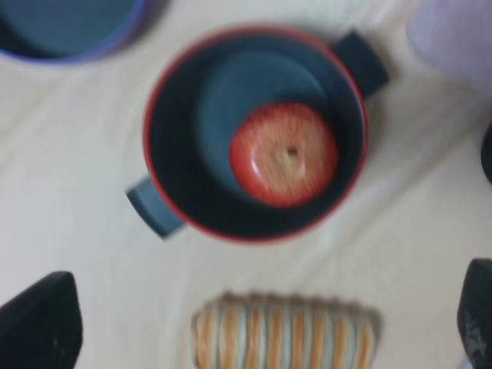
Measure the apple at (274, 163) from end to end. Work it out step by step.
Real span ≈ 7.1 cm
Endpoints: (246, 192), (321, 117)
Apparent span = √((321 - 246)² + (192 - 117)²) = 106 px
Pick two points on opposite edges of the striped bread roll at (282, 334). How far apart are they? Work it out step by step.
Real span ≈ 14.1 cm
Endpoints: (193, 334), (373, 334)
Apparent span = 373 - 193 = 180 px
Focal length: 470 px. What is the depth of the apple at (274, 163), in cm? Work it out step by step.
Depth = focal length × real span / apparent span = 470 × 7.1 / 106 = 31.5 cm
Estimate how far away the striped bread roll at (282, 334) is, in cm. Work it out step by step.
Depth = focal length × real span / apparent span = 470 × 14.1 / 180 = 36.8 cm
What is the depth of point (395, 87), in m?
0.369
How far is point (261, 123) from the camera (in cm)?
30.6
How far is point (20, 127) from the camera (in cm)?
38.0
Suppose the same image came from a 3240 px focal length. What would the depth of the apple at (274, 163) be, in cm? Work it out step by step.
Depth = focal length × real span / apparent span = 3240 × 7.1 / 106 = 217.0 cm
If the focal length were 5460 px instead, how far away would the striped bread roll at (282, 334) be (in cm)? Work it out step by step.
Depth = focal length × real span / apparent span = 5460 × 14.1 / 180 = 427.7 cm
